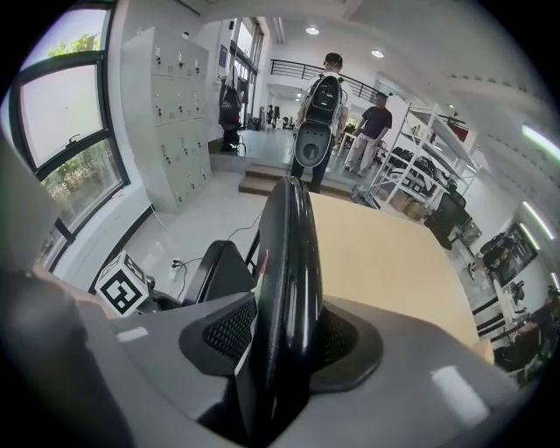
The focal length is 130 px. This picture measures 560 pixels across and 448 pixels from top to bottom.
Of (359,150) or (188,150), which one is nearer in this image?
(188,150)

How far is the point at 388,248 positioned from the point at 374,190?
7.442 ft

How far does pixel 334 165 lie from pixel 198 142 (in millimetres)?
2723

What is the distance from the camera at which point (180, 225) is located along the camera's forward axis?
124.6 centimetres

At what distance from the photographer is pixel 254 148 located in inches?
100.47

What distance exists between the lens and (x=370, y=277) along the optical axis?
305 mm

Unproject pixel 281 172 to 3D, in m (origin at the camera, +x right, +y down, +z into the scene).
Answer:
(0.028, -0.894, 2.004)

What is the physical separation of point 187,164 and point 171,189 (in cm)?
36.6

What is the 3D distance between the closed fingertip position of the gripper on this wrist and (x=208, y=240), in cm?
127.6

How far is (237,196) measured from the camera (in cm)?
173.7

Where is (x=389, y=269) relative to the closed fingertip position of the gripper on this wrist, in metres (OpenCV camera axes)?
(0.348, 0.070, 0.225)

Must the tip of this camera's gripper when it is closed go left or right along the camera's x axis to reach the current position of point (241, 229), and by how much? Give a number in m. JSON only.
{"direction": "left", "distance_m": 0.382}

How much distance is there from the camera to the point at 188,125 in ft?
3.397

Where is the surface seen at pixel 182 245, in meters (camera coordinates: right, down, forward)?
(-0.918, 0.153, 1.089)

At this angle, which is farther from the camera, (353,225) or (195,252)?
(195,252)

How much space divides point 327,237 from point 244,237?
3.343ft

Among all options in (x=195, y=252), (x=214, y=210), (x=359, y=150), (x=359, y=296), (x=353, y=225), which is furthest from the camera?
(x=359, y=150)

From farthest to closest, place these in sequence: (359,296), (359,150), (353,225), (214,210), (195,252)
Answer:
(359,150) → (214,210) → (195,252) → (353,225) → (359,296)

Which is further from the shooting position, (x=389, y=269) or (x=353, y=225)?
(x=353, y=225)

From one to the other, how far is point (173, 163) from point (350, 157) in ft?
10.831

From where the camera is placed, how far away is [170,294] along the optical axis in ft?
2.550

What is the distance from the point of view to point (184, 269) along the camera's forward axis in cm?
93.6

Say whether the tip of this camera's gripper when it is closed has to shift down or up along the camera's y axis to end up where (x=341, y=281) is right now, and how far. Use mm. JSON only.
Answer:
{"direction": "down", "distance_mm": 72}

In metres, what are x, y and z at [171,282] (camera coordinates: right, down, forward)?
(-0.856, 0.422, 0.844)

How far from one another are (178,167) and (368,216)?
65.71 inches

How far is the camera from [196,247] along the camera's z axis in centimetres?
110.8

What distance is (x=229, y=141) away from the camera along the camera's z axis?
2114mm
